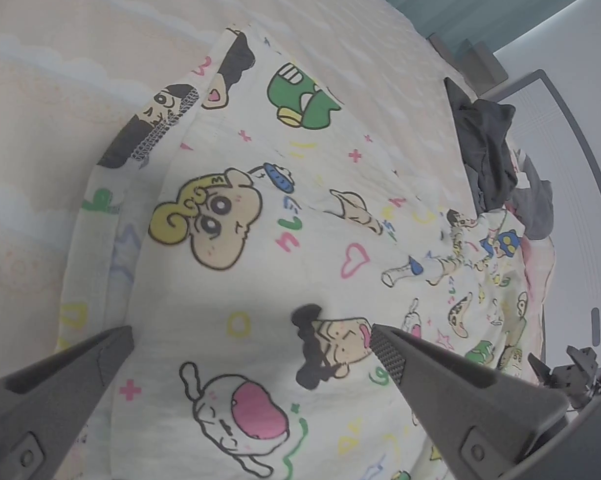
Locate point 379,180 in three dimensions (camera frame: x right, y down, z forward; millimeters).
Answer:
(55, -40, 171)

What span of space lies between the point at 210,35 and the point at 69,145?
127 millimetres

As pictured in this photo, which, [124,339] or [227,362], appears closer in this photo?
[124,339]

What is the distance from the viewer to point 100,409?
0.065 meters

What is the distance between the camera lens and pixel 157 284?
8.7 cm

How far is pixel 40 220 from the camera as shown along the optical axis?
0.205ft

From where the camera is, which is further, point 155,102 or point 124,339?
point 155,102

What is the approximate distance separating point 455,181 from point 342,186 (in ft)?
0.967

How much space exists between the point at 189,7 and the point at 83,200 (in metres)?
0.167

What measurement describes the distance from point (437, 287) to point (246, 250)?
18.9cm

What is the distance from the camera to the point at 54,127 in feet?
0.222

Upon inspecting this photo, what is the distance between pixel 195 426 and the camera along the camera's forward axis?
0.274ft

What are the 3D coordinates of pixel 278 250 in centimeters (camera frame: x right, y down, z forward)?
(-1.1, 0.5, 12.1)

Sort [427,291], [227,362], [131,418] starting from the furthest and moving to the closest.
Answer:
1. [427,291]
2. [227,362]
3. [131,418]

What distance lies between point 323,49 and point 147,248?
0.860 feet

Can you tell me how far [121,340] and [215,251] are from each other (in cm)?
5.1

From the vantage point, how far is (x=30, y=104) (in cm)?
6.0

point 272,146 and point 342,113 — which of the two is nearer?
point 272,146

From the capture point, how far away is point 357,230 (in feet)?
0.503

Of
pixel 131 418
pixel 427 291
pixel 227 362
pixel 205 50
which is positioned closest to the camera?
pixel 131 418

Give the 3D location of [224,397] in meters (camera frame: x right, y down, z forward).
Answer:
(-0.028, 0.066, 0.094)

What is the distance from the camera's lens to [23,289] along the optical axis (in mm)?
55

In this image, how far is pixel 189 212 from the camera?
0.323ft
